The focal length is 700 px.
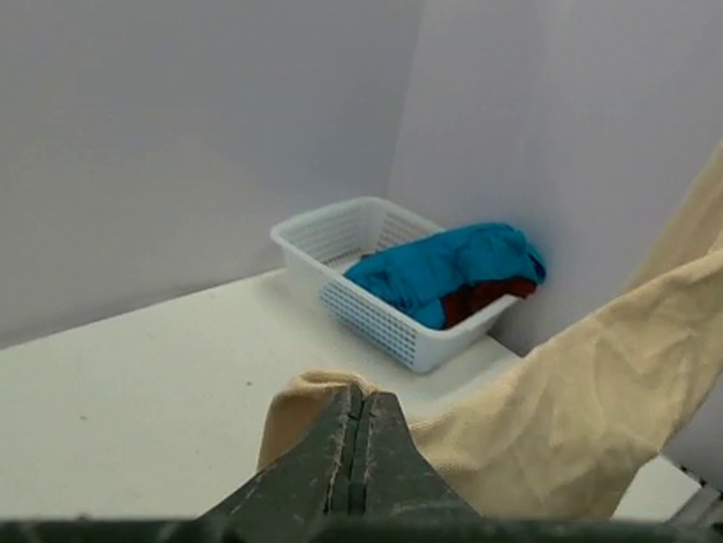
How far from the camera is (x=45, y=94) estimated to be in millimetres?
805

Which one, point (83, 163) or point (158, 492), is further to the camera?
point (83, 163)

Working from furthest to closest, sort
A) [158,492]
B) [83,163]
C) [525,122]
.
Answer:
[525,122] → [83,163] → [158,492]

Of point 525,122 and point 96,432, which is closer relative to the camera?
point 96,432

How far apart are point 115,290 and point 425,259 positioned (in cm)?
46.8

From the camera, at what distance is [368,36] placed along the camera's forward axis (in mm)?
1073

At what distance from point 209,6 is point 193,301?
413 mm

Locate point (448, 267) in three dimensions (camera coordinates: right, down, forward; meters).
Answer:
(0.137, -0.004, 1.088)

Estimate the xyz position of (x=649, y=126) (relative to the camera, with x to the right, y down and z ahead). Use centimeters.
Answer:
(37.3, -18.7, 89.5)

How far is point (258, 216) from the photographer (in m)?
1.103

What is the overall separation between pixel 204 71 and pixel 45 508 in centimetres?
55.8

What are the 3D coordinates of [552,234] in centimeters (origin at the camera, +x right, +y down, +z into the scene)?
(28.7, -5.5, 103.5)

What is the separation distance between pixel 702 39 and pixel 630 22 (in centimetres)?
9.7

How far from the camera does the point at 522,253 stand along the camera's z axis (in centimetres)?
101.7

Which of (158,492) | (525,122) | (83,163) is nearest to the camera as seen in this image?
(158,492)

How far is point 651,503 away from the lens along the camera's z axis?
2.777ft

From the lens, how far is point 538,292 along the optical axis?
42.28 inches

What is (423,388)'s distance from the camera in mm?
967

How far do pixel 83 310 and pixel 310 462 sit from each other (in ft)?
3.121

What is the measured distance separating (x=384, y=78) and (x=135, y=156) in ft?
1.402

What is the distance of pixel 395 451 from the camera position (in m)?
0.104

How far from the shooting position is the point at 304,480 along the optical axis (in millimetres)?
93
